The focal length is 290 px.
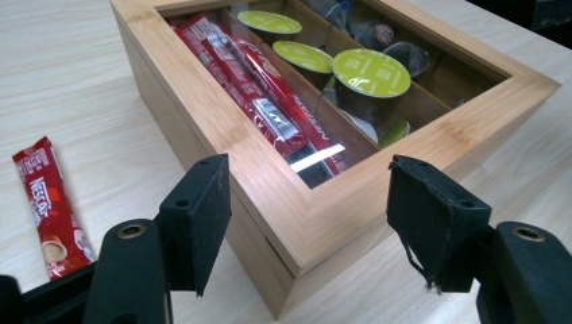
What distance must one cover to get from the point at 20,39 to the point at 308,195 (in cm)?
37.4

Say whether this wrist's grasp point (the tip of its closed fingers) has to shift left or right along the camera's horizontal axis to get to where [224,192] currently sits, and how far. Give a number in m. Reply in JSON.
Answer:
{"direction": "left", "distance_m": 0.029}

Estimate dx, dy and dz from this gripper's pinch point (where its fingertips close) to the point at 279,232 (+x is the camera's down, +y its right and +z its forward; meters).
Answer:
(0.019, -0.012, -0.002)

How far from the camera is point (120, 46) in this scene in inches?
12.62

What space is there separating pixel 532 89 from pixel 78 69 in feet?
1.256

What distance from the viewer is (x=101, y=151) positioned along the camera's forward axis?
0.228m

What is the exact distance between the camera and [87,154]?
0.225 metres

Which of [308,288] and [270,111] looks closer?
[308,288]

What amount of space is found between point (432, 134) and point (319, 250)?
0.091 m

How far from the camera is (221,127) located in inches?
5.50

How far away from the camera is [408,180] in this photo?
87 millimetres

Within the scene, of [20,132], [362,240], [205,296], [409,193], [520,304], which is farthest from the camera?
[20,132]

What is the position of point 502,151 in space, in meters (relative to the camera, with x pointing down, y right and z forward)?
(-0.010, 0.210, 0.282)

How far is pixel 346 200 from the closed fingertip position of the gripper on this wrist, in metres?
0.020

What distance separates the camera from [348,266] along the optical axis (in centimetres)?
18.8

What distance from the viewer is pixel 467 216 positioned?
2.67 inches

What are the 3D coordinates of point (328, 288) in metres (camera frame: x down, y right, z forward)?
(0.079, 0.027, 0.183)

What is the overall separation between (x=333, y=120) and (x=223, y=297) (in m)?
0.124

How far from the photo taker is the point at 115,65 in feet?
0.981

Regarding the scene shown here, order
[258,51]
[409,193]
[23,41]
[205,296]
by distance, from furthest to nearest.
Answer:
[23,41] → [258,51] → [205,296] → [409,193]

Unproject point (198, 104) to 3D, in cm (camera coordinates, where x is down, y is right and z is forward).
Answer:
(-2.9, -4.4, 14.8)

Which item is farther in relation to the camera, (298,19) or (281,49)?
(298,19)

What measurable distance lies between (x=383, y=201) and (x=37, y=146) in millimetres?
243

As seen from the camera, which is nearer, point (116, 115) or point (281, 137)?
point (281, 137)

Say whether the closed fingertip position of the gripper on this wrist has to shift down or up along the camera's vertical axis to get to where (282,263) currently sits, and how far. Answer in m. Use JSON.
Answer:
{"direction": "down", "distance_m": 0.033}

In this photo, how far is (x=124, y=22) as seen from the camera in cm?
19.4

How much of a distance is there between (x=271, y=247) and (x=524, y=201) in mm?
242
